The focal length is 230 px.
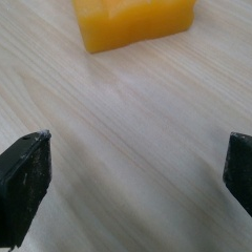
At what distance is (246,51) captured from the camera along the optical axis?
14.1 centimetres

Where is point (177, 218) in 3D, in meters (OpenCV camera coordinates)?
(0.023, 0.043, 0.106)

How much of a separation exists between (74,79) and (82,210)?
7.5cm

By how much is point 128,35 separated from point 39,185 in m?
0.100

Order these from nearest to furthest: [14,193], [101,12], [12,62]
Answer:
[14,193]
[101,12]
[12,62]

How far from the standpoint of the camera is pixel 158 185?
112mm

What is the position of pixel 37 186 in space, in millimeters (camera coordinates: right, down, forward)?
(-32, 22, 80)

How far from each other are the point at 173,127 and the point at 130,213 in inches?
1.94

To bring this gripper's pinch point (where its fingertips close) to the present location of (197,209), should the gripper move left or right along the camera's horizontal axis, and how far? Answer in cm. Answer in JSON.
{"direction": "right", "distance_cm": 3.0}

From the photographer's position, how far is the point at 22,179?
6.8 centimetres

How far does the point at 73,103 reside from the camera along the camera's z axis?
5.13 inches

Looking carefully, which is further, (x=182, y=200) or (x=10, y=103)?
(x=10, y=103)

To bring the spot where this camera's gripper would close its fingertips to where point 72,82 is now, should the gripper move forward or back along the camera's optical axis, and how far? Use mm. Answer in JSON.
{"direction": "forward", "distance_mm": 23}

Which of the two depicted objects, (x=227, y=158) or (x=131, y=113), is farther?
(x=131, y=113)

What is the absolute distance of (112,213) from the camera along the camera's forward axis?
4.22 inches

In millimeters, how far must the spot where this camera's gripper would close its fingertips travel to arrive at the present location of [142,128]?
14

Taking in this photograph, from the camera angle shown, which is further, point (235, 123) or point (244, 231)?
point (235, 123)

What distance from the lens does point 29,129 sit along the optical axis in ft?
0.410

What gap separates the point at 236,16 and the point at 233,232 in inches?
5.16

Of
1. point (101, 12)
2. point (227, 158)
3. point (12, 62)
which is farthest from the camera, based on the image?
point (12, 62)

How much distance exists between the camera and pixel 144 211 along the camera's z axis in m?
0.107

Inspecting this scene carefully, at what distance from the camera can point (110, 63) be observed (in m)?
0.140

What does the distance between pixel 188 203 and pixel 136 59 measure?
8.7cm

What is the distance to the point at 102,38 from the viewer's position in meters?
0.132

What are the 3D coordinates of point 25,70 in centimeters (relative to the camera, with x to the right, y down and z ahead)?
(-6.3, -3.5, 14.0)

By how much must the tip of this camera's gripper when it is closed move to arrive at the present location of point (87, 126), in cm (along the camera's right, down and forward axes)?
(-2.4, -0.8, 1.2)
